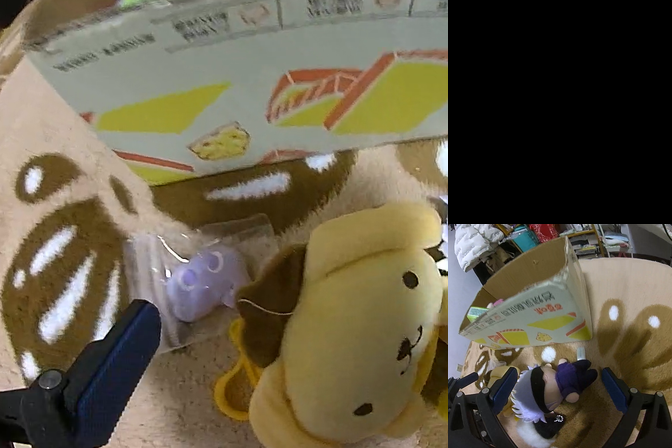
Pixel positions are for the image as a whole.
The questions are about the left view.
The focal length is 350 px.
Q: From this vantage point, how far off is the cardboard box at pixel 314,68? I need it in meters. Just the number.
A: 0.110
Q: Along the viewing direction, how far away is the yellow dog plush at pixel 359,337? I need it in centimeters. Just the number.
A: 10.0
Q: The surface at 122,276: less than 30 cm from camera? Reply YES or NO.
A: YES
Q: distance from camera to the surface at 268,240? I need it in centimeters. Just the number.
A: 16.8
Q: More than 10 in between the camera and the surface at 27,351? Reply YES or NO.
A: NO
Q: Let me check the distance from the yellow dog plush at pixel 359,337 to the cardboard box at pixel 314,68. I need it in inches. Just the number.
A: 3.6
